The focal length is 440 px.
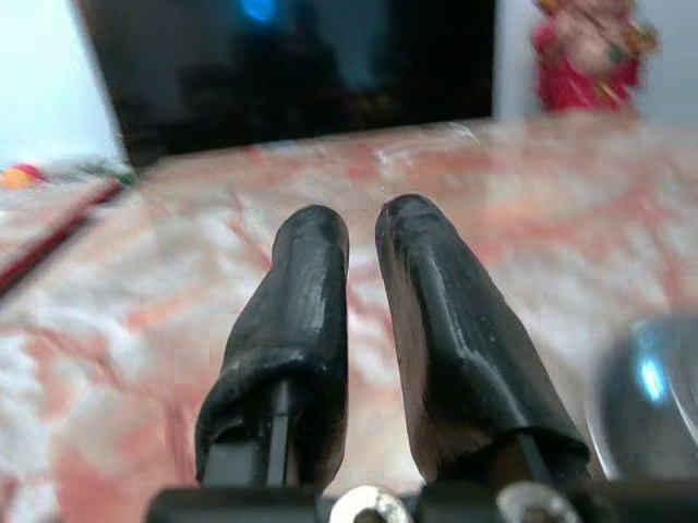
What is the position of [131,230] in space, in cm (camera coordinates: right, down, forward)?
(-26.9, -3.4, 54.0)

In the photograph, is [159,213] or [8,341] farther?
[159,213]

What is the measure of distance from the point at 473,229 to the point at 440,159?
11.63 inches

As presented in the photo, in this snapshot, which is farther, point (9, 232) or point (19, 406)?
point (9, 232)

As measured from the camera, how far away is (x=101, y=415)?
0.836ft

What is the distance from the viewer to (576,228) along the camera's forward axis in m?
0.421

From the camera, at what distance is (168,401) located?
0.851 feet

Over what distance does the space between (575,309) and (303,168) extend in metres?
0.530

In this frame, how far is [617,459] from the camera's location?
0.165 meters

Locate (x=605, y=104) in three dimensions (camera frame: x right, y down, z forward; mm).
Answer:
(682, -409, 1151)

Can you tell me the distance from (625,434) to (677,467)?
1.8 cm

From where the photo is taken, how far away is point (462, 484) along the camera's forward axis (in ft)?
0.193

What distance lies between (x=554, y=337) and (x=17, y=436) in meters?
0.321

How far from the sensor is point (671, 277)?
328 mm

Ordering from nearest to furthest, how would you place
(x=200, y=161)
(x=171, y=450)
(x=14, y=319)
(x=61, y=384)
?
(x=171, y=450) < (x=61, y=384) < (x=14, y=319) < (x=200, y=161)

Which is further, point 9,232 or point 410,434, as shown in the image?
point 9,232

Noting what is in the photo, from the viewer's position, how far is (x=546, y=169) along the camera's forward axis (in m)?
0.610

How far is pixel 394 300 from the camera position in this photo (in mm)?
86

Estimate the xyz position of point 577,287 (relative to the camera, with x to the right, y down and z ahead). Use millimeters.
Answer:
(171, 22, 326)

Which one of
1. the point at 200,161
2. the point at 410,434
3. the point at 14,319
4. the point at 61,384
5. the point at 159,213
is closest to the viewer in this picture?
the point at 410,434

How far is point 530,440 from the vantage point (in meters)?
0.065

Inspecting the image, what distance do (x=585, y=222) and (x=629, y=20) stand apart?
3.324 ft

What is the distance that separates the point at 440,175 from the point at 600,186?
20.2 cm
